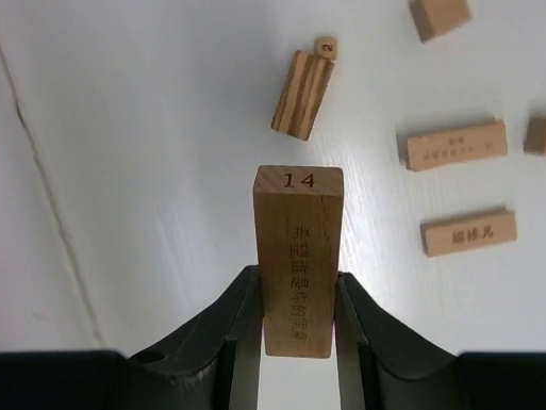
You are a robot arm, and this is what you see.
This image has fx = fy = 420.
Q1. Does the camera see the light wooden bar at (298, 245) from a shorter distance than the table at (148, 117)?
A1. Yes

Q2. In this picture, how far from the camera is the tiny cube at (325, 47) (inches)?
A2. 12.3in

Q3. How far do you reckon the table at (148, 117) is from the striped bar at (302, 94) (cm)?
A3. 12.6cm

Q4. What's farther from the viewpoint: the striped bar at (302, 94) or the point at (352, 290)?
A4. The striped bar at (302, 94)

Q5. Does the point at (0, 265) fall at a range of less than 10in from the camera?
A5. No

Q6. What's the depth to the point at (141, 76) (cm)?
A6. 33.7cm

